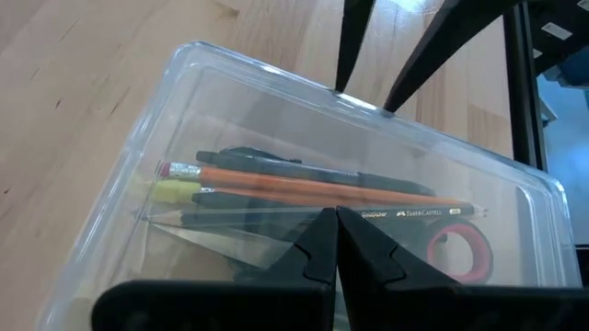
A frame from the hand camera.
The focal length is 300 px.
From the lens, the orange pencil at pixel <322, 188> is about 15.4 centimeters away.
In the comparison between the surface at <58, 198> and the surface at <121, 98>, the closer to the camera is the surface at <58, 198>.
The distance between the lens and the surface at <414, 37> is 22.1 centimeters.
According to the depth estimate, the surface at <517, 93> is 23.7 centimeters from the camera.
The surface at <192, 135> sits 14.8 centimeters from the camera.
